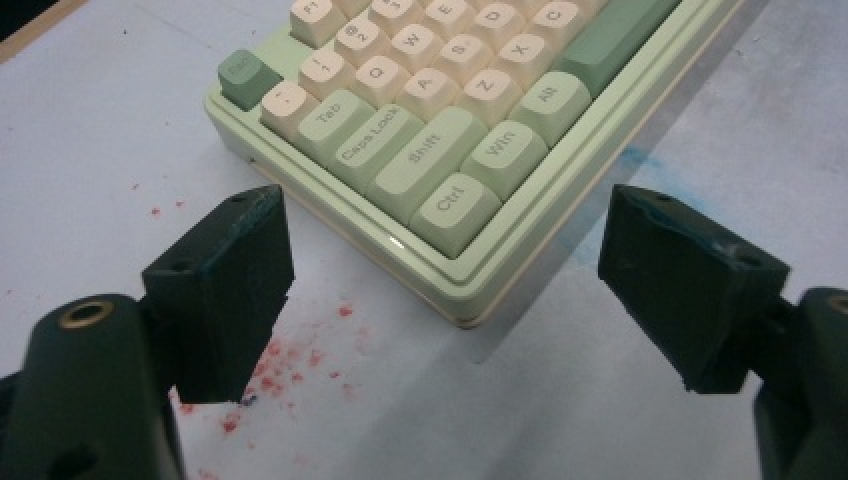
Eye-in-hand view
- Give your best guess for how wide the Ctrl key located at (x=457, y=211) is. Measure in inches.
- 0.9 inches
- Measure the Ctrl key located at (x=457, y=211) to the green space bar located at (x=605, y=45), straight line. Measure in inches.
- 3.0 inches
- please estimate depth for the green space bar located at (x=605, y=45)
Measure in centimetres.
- 13.9 centimetres
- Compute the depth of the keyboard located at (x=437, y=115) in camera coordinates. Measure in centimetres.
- 13.9 centimetres
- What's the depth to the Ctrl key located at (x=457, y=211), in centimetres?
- 12.1 centimetres
